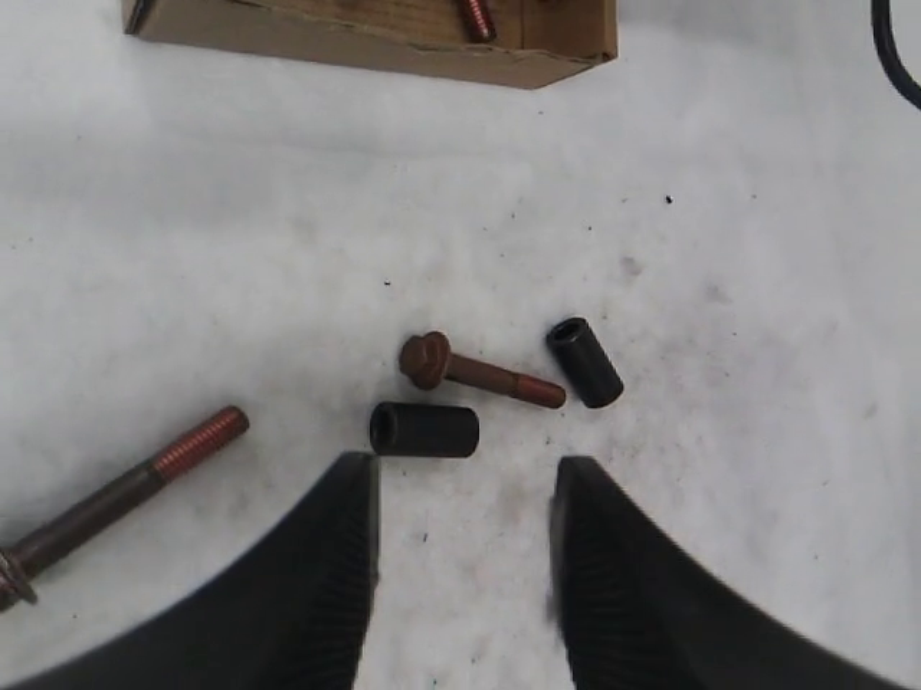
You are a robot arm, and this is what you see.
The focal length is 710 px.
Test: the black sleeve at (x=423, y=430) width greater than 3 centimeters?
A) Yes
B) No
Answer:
B
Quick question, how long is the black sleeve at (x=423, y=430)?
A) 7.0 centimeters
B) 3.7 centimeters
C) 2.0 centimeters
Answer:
B
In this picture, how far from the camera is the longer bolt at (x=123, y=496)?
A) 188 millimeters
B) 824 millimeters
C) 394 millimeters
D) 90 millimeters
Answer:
A
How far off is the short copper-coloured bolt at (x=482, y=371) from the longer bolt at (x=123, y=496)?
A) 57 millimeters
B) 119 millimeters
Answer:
B
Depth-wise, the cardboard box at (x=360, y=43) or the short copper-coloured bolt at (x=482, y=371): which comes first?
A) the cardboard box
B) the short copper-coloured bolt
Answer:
A
